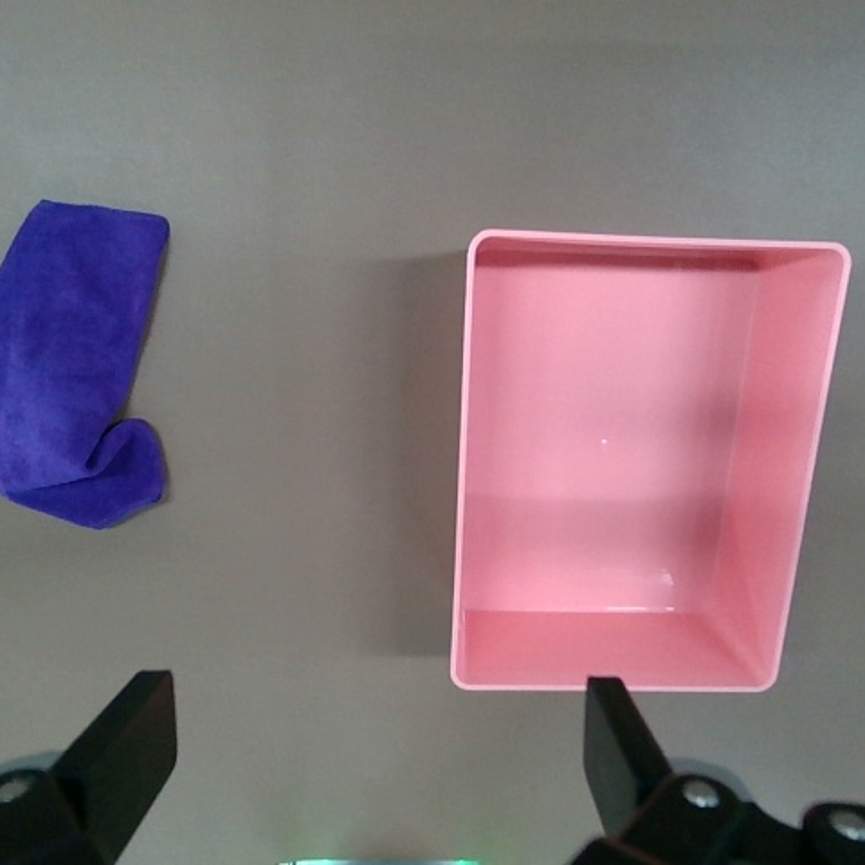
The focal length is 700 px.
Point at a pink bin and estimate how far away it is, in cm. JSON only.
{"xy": [647, 373], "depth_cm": 54.7}
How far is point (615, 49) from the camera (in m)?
0.490
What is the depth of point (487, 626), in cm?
57.7
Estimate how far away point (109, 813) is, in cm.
11.9
